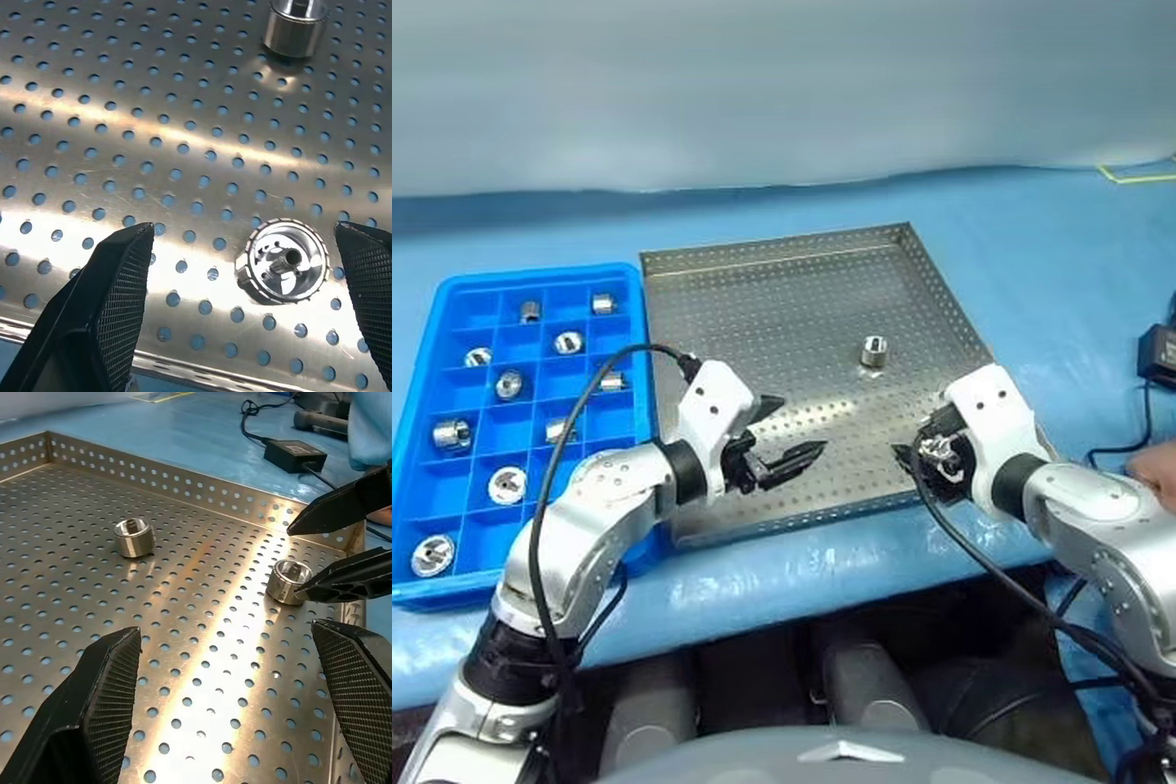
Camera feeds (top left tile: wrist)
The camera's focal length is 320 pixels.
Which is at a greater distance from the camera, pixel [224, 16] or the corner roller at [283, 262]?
pixel [224, 16]
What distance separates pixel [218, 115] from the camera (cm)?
23.6 centimeters
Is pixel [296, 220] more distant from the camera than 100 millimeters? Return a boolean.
true
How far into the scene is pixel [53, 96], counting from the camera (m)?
0.233 meters
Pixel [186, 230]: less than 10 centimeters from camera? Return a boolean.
false
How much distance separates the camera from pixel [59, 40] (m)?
0.252 meters
